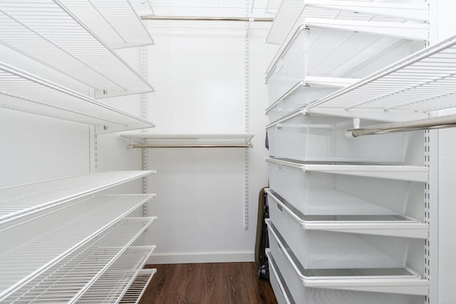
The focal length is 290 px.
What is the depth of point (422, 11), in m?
1.274
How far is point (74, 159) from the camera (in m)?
1.660
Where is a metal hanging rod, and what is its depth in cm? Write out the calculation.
Pixel: (206, 19)
Edges: (141, 18), (272, 19)
Apparent size = sqrt((272 - 141)**2 + (19 - 18)**2) = 131 px
True size ~ 102.8 cm
Depth = focal length * true size / apparent size = 290 * 102.8 / 131 = 227.6 cm
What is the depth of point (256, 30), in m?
2.505
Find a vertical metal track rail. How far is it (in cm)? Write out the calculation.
Pixel: (145, 117)
Edges: (144, 46), (145, 216)
Apparent size = sqrt((145 - 144)**2 + (216 - 46)**2) = 170 px
True size ~ 144.7 cm
Depth = focal length * true size / apparent size = 290 * 144.7 / 170 = 246.8 cm
